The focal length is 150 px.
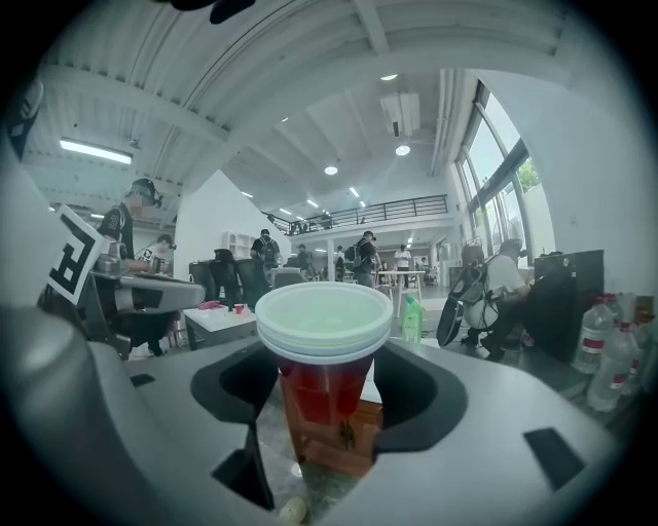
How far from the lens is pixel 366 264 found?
100.17 inches

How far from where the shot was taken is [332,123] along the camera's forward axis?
4.273 metres

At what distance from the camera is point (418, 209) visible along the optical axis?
5.308 metres

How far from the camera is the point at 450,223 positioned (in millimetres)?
4610

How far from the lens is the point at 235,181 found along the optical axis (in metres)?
6.154

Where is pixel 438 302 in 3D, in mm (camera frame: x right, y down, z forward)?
(2430, 951, 2928)

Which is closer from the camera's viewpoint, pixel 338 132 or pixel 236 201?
pixel 236 201

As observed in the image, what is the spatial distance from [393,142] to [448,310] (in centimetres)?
593.5

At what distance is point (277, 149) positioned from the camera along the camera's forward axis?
5.306 metres

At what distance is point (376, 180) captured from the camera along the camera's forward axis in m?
6.096

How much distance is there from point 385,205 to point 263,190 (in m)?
5.860

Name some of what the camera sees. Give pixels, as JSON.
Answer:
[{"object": "red plastic cup", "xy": [323, 360]}]

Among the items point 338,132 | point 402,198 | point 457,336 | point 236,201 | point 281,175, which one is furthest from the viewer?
point 281,175

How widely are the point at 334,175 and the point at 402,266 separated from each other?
195.49 inches

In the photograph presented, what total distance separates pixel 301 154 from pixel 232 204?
12.453 ft

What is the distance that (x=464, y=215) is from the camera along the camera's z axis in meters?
3.768

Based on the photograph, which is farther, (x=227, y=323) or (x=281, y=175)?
(x=281, y=175)

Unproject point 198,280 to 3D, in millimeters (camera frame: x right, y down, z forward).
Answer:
(-2129, 357, 2115)
